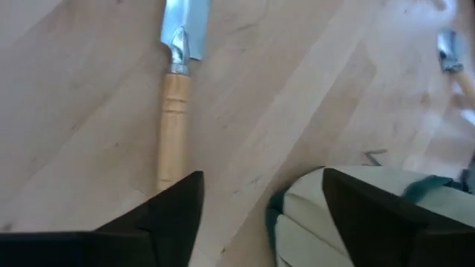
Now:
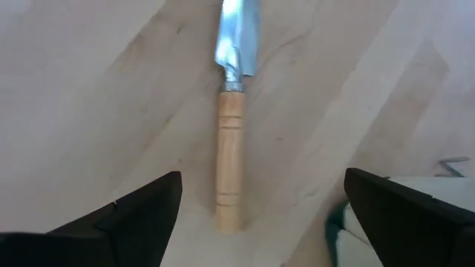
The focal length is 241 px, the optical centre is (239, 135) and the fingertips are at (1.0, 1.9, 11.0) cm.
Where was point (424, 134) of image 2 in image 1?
[354, 128]
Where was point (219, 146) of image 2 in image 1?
[161, 130]
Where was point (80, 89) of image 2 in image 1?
out of view
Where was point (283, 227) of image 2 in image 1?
[226, 213]
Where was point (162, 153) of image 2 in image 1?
[95, 136]
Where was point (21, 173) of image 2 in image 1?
out of view
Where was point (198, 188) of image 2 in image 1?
[137, 175]
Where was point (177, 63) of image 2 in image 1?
[116, 37]
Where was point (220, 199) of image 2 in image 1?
[161, 185]
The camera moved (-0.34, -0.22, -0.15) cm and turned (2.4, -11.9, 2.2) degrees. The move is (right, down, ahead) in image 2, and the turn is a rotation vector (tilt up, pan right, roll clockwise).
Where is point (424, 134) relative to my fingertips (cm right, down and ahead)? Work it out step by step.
In image 1: (354, 128)
Lens distortion: small
With the camera's turn undone = (354, 128) rotated by (-2.4, 11.9, -2.2) degrees = (423, 132)
Disparity in y = 132 - 134 = -2 px, too small to triangulate
Depth ≈ 23.8 cm
Right of the camera ≈ 18.5 cm
Down from the camera ≈ -0.1 cm
From the fingertips = (right, down, depth) - fingertips = (18.5, -0.1, 23.8) - (1.0, 1.9, 11.0) = (17.5, -2.0, 12.8) cm
Between the fingers? no
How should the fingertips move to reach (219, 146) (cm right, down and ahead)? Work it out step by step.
In image 1: (161, 130)
Lens distortion: small
With the camera's turn undone = (161, 130) rotated by (-2.4, 11.9, -2.2) degrees = (214, 142)
Disparity in x = 214 - 219 = -5 px, too small to triangulate
Depth ≈ 16.2 cm
Right of the camera = (x - centre x) × depth / focal length = (219 - 239) × 16.2 / 241 = -1.3 cm
Down from the camera = (y - centre y) × depth / focal length = (146 - 135) × 16.2 / 241 = 0.7 cm
From the fingertips = (right, down, depth) - fingertips = (-1.3, 0.7, 16.2) - (1.0, 1.9, 11.0) = (-2.3, -1.2, 5.2) cm
Between the fingers? no
